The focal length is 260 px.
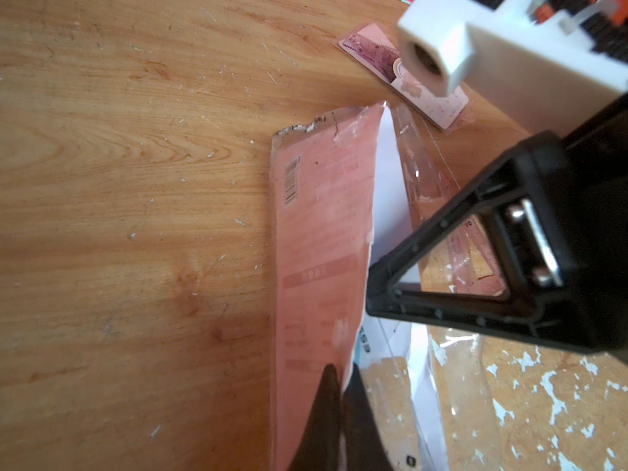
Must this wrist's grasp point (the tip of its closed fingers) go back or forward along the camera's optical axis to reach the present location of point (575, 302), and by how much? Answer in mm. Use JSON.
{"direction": "back", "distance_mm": 19}

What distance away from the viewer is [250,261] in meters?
0.178

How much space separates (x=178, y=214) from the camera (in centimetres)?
18.2

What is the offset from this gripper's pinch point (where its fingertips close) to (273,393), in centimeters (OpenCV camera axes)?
(-3.1, 3.3, 5.3)

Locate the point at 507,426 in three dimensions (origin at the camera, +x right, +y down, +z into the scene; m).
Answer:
(0.127, 0.118, 0.164)

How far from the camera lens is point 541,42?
0.082m

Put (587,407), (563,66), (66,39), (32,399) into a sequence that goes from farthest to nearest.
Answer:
(66,39) → (587,407) → (32,399) → (563,66)

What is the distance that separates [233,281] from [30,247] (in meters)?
0.105

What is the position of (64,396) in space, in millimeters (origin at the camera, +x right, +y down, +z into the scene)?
(-113, 69, 135)

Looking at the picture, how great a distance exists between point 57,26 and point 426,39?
29.1cm

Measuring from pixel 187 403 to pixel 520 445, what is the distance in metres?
0.203

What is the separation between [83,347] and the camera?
0.144 m

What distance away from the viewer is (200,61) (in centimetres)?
24.7

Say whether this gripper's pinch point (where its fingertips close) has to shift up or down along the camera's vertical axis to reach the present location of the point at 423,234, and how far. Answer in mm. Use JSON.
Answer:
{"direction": "up", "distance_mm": 48}

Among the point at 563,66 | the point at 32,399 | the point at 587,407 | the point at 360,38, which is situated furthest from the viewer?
the point at 360,38

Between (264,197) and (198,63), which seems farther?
(198,63)

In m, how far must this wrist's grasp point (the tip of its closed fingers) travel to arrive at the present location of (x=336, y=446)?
0.031

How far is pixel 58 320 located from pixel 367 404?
0.159 m

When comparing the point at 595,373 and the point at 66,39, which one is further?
the point at 66,39

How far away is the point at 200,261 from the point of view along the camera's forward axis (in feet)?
0.565

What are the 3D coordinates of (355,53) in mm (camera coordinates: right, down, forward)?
(50, -203, 305)

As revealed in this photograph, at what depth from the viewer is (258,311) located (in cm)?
16.6

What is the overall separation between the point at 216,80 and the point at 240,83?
0.020m

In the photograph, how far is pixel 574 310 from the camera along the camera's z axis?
78 mm

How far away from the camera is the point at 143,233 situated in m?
0.173

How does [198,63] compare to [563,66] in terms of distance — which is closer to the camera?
[563,66]

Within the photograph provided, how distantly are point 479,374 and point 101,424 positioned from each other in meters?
0.216
